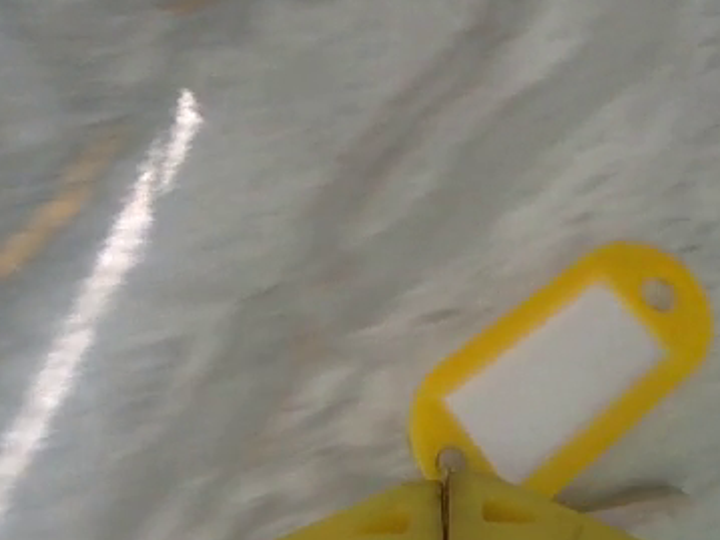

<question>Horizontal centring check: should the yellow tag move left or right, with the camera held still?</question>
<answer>left</answer>
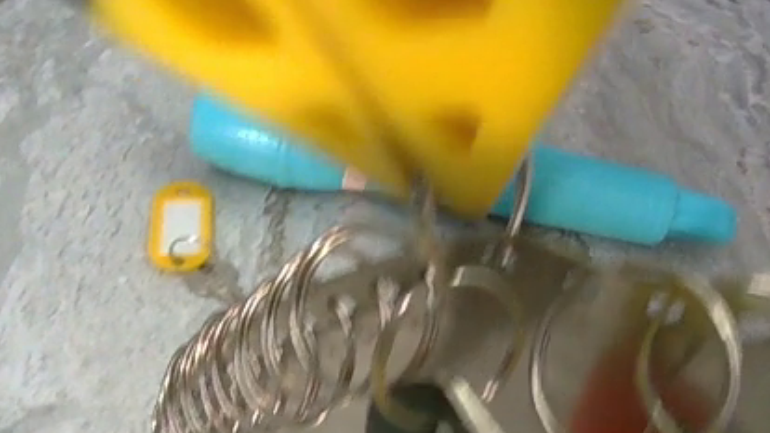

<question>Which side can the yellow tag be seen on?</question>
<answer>left</answer>
